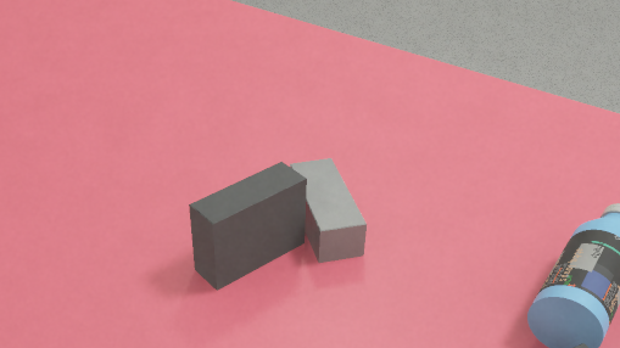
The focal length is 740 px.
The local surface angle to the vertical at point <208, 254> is 0 deg.
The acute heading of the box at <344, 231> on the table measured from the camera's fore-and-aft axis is 17 deg.
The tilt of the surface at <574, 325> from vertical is 0 deg.
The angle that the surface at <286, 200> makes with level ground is 90 deg.
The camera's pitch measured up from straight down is 55 deg.
